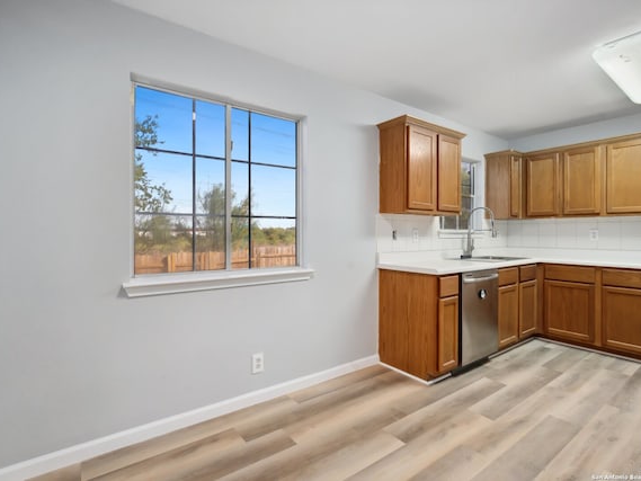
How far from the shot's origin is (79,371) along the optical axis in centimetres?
181

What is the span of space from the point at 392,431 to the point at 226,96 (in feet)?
7.67

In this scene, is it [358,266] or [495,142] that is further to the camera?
[495,142]

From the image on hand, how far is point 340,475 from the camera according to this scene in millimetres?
1677

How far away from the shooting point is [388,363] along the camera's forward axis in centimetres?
304

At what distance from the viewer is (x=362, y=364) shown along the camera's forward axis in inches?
118

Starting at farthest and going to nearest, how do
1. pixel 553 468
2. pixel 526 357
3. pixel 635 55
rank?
pixel 526 357
pixel 635 55
pixel 553 468

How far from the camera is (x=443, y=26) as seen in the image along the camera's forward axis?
2074 millimetres

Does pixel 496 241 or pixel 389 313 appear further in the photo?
pixel 496 241

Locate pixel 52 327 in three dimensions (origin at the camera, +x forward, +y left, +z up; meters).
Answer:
(1.75, 1.33, -0.43)

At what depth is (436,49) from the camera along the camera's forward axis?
233 cm

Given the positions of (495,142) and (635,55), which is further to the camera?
(495,142)

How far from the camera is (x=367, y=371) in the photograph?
294cm

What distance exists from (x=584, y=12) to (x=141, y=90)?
2.58 metres

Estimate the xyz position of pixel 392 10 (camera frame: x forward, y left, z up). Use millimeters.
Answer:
(1940, -406, 1289)

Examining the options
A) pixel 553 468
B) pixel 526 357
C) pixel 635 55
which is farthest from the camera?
pixel 526 357

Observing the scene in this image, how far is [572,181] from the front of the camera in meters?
3.71

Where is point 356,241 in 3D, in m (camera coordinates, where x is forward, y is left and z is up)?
(2.97, -0.31, -0.01)

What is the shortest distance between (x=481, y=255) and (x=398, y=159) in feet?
6.45

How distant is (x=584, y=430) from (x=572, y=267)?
1.94m

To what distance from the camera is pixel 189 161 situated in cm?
224

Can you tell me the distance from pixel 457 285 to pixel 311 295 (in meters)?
1.18

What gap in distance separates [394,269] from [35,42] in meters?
2.67
